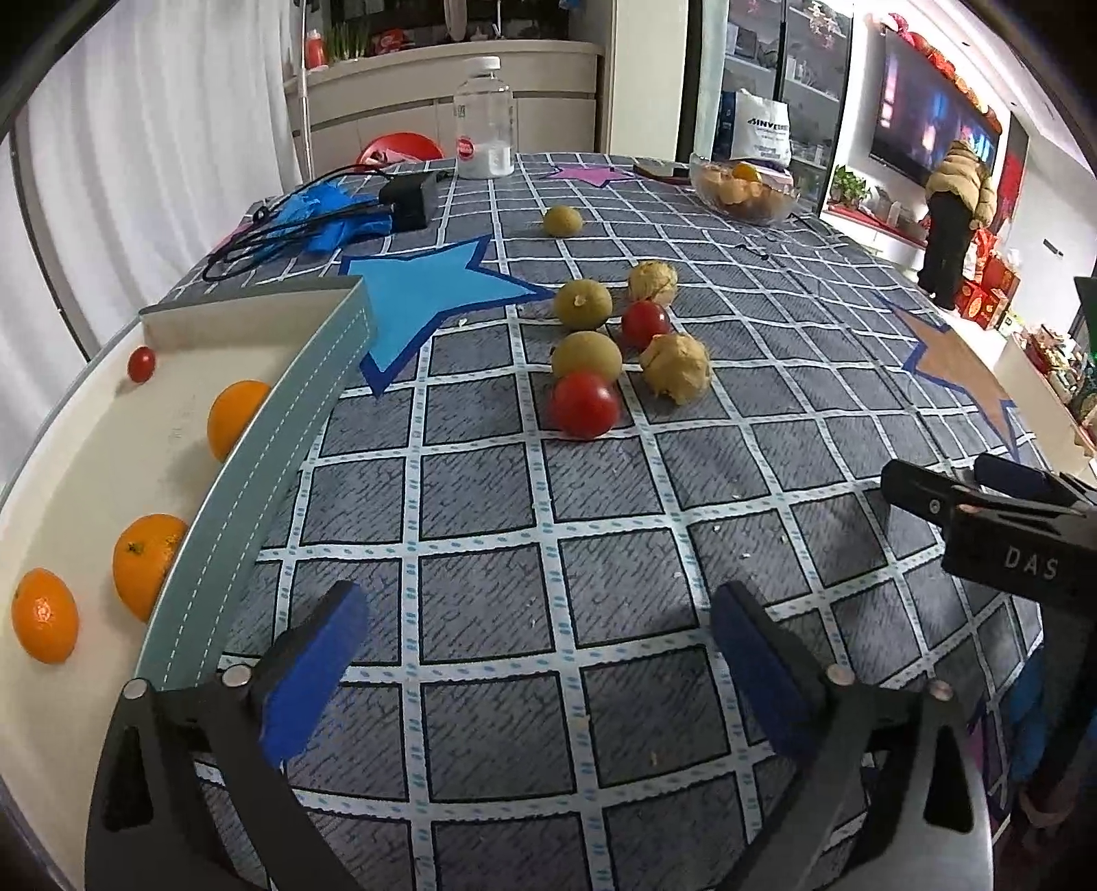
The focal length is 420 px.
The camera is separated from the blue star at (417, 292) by 8.7in.
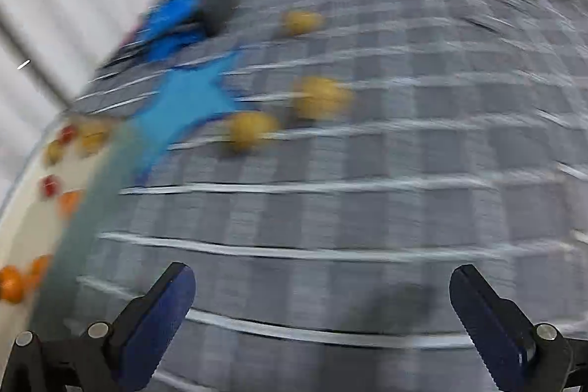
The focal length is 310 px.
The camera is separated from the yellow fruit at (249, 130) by 7.0in.
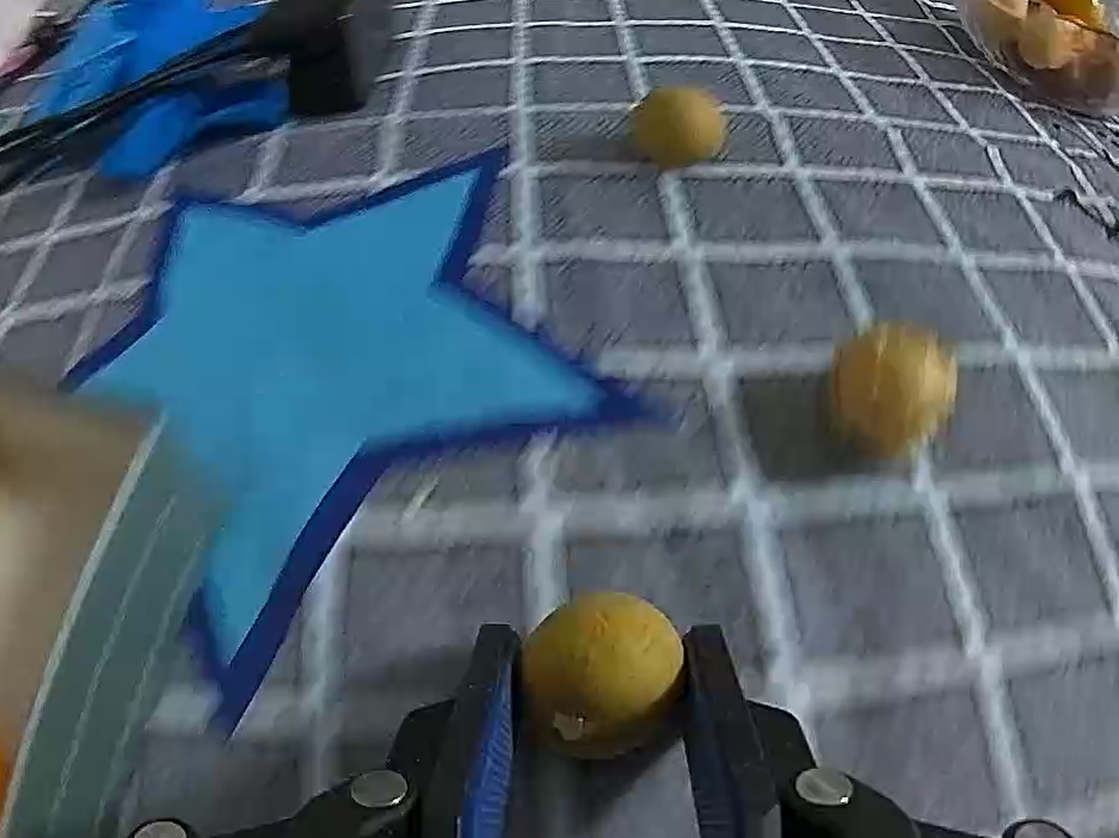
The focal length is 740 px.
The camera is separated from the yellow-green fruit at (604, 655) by 4.1in.
